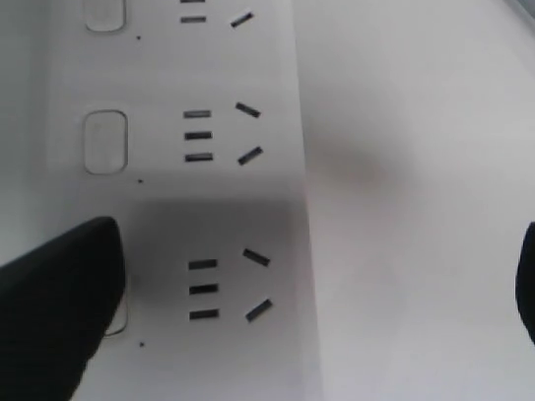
So if I just push forward from here, do I pass within 0.61 in of the power strip located at x=217, y=214?
Options: No | Yes

No

find the forward offset of the power strip located at x=217, y=214 from the fingertips along the tool axis

0.8 in

